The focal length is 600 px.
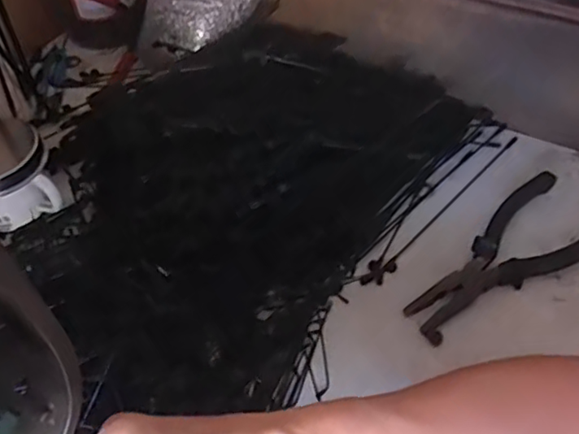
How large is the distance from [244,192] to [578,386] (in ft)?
0.798

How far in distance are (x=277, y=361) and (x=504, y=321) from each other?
0.163 metres

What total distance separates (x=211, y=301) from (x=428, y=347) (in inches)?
6.00

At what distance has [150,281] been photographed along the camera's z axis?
41.2 centimetres

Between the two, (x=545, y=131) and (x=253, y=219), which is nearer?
(x=253, y=219)

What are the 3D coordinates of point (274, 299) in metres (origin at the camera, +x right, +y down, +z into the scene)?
(-0.011, 0.059, 0.426)

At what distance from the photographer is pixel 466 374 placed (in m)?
0.305

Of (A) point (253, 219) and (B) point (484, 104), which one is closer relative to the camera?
(A) point (253, 219)

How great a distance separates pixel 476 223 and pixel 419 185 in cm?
5.8

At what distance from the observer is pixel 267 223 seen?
432 mm

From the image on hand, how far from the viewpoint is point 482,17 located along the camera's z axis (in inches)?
19.20

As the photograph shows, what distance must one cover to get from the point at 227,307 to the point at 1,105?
0.283m

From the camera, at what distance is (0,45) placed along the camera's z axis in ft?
1.577

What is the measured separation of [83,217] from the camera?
1.564 ft

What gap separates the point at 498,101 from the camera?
0.533 meters

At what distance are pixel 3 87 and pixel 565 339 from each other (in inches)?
19.24

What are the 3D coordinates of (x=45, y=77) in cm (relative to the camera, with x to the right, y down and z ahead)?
(-25.0, -14.3, 60.9)

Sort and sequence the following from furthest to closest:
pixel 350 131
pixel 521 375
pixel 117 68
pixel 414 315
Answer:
pixel 117 68, pixel 350 131, pixel 414 315, pixel 521 375

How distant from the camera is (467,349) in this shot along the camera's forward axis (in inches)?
16.09

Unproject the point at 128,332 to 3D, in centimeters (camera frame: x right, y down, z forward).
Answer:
(-10.4, 7.4, 38.5)

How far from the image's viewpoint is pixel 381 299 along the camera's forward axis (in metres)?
0.429

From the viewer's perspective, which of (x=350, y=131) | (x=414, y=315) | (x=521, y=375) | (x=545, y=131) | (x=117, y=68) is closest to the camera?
(x=521, y=375)
